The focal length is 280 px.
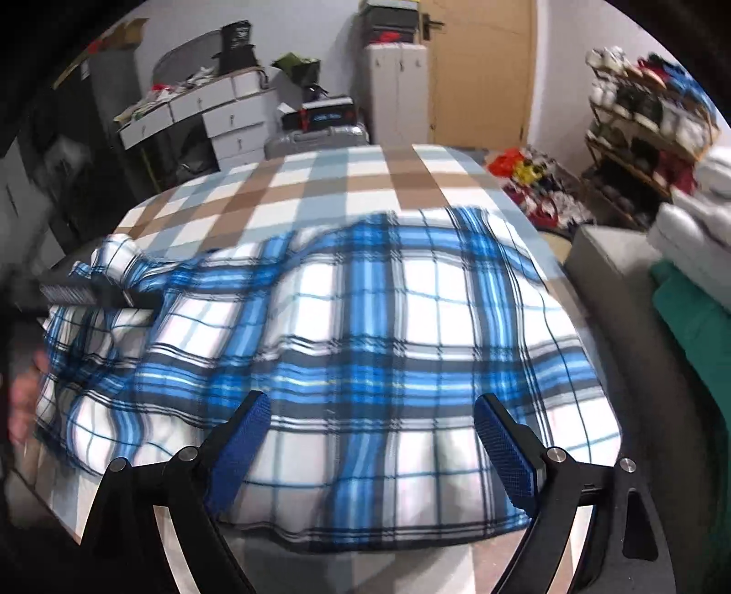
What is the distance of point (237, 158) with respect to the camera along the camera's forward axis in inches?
45.84

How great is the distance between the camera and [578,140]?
1.025 metres

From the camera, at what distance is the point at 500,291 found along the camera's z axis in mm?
177

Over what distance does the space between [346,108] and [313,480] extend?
3.906 feet

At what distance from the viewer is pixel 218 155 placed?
3.695 feet

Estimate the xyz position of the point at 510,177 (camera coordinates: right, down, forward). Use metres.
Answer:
(0.720, -0.734, 1.260)

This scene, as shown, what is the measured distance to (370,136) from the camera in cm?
116.2

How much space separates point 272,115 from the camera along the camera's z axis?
3.604ft

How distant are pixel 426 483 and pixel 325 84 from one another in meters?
1.832

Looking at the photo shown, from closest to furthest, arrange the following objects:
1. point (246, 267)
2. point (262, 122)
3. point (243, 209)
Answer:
1. point (246, 267)
2. point (243, 209)
3. point (262, 122)

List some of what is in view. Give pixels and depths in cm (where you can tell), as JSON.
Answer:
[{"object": "suitcase", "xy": [315, 137], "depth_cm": 95.5}, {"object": "bunched sleeve", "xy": [114, 256]}, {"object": "shoe rack", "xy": [648, 123]}, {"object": "wooden door", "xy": [479, 68]}]

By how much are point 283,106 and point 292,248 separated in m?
1.387

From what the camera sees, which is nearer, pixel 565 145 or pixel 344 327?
pixel 344 327

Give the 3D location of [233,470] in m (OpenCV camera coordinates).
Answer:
(-0.045, 0.049, 0.071)

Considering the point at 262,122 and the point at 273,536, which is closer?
the point at 273,536

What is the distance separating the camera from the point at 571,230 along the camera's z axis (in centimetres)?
88.6

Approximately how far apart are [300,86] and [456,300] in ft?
5.234

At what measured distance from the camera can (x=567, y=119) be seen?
104.9cm
